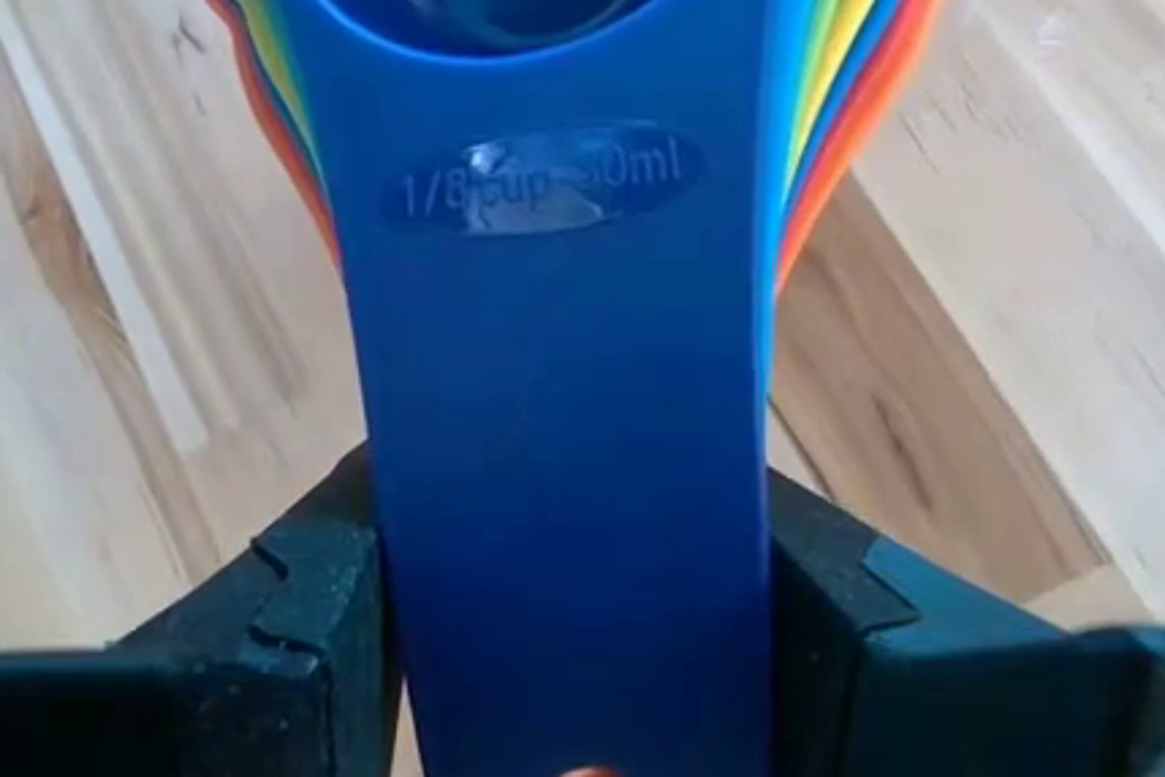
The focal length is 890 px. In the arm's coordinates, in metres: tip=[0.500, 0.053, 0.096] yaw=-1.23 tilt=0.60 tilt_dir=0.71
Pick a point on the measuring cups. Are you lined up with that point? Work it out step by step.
Measuring cups: at (563, 153)
Where the gripper would land if lowered straight down: (540, 468)
Gap right in the image ≈ 0.010 m
Gap up in the image ≈ 0.024 m
Image right, in the arm's axes = (cos(yaw), sin(yaw)) = (cos(-1.23), sin(-1.23)) = (0.334, -0.942)
Image up, in the arm's axes = (-sin(yaw), cos(yaw)) = (0.942, 0.334)
Move = gap right × image right + gap up × image up = 0.010 × (0.334, -0.942) + 0.024 × (0.942, 0.334) = (0.026, -0.001) m
Goal = tip + move = (0.500, 0.053) + (0.026, -0.001) = (0.526, 0.052) m
Distance to move = √(0.026² + (-0.001)²) = 0.026 m
Lined up (within 0.02 m)? 0.026 ≥ 0.02, so no
